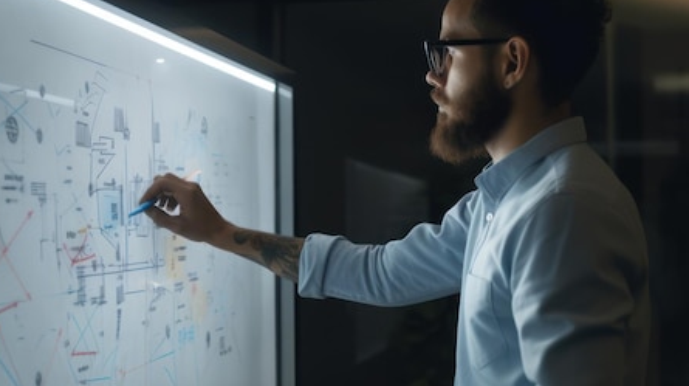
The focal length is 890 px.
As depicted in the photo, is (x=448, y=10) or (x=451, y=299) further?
(x=451, y=299)

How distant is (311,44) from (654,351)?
1494 mm

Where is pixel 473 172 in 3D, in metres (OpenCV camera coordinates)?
(0.41, -0.06, 2.86)

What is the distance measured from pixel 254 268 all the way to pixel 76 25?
0.90 m

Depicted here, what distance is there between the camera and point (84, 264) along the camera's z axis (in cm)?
140

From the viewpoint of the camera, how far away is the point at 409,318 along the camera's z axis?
9.56ft

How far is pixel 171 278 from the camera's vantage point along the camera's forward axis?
1.70m

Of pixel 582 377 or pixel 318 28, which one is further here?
pixel 318 28

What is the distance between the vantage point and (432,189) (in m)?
2.89

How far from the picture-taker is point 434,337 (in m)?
2.90

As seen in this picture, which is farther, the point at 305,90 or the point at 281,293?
the point at 305,90

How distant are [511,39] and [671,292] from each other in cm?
165

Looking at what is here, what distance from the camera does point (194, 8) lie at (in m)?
2.98

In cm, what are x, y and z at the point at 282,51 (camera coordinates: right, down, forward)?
(-21, -47, 298)

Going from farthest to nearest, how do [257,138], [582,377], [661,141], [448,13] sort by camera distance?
[661,141], [257,138], [448,13], [582,377]

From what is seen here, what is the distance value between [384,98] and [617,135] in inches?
29.4

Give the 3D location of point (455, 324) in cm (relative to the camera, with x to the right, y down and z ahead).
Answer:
(36, 43, 286)

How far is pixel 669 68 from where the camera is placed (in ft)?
9.17

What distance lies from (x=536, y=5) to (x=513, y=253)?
0.42 metres

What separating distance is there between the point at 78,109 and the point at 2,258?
297 millimetres

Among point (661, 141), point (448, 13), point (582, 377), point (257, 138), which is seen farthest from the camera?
point (661, 141)

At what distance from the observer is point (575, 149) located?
1.41 metres

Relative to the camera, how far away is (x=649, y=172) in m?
2.80
